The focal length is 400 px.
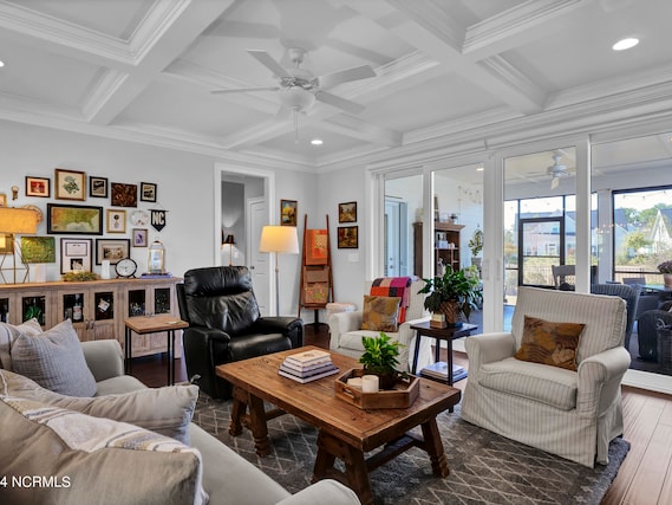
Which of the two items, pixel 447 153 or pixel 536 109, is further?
pixel 447 153

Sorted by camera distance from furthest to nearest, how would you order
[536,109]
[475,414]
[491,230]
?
[491,230]
[536,109]
[475,414]

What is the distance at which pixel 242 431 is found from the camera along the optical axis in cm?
260

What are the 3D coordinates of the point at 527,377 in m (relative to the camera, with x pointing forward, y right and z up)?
(2.41, 1.16, -0.76)

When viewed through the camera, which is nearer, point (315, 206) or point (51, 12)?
point (51, 12)

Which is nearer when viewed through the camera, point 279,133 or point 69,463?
point 69,463

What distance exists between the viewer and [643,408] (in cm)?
297

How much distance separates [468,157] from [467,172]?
20cm

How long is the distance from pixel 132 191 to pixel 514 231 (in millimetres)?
4213

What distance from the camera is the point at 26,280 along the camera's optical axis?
3876 millimetres

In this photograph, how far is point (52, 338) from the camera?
1.79m

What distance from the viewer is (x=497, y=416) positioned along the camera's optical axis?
8.43 ft

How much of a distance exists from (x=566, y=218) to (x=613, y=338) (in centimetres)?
171

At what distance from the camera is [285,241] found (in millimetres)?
4765

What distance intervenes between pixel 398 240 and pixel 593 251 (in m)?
2.38

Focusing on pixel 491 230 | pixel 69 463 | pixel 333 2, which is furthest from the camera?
pixel 491 230

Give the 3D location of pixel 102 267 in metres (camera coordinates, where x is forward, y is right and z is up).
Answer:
(4.30, -2.49, -0.16)

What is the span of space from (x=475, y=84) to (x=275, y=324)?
2671mm

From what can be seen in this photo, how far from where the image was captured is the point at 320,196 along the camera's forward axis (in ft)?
20.9

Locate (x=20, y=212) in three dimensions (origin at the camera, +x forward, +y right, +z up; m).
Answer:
(3.54, -2.75, 0.35)

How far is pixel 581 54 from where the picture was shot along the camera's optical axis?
2.84m

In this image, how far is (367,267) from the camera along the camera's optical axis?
5.61m

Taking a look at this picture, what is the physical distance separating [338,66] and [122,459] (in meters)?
2.95
